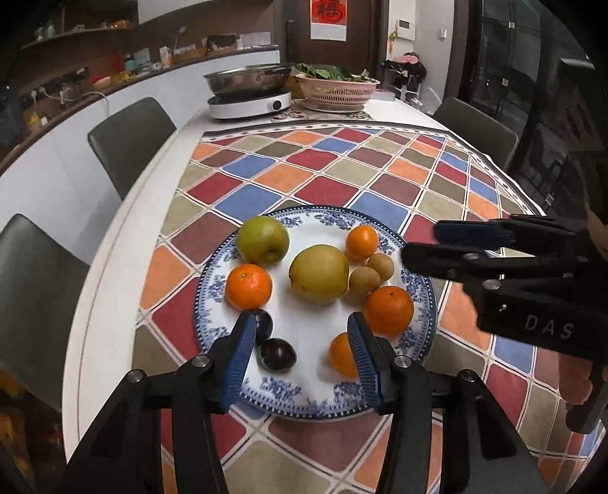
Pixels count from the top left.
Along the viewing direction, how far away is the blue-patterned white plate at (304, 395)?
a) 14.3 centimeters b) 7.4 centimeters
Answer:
a)
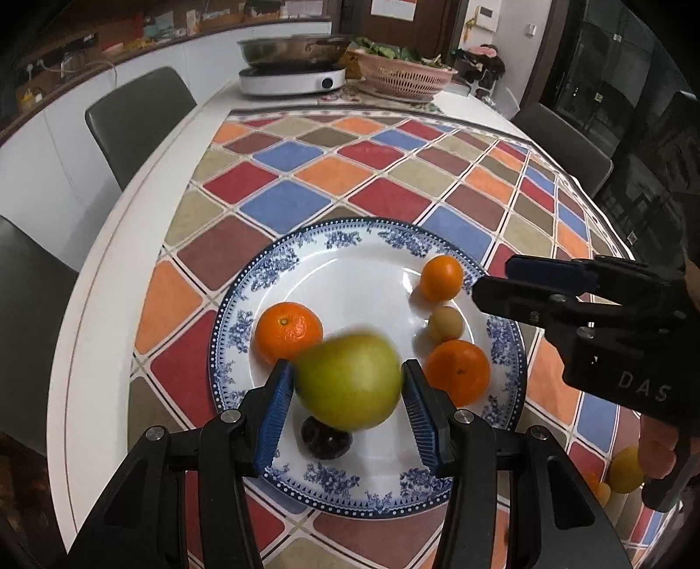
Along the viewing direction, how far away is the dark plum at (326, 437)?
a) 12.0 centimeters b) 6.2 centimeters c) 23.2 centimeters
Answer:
a)
